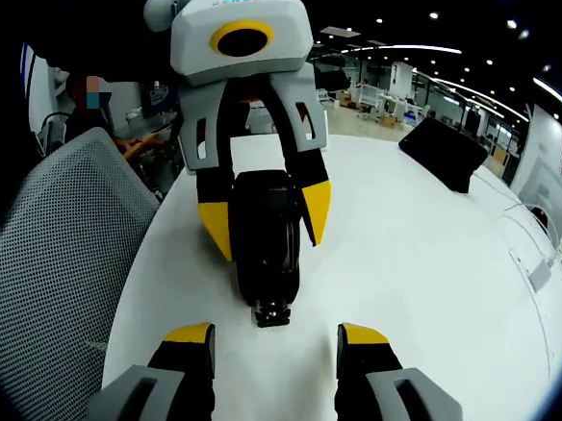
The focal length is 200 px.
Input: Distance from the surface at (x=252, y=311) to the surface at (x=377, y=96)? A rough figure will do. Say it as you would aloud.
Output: one hundred seventy-five inches
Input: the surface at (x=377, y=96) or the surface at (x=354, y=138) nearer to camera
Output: the surface at (x=354, y=138)
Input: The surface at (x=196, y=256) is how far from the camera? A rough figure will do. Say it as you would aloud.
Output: eight inches
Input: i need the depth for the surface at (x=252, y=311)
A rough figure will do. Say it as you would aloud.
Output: six inches
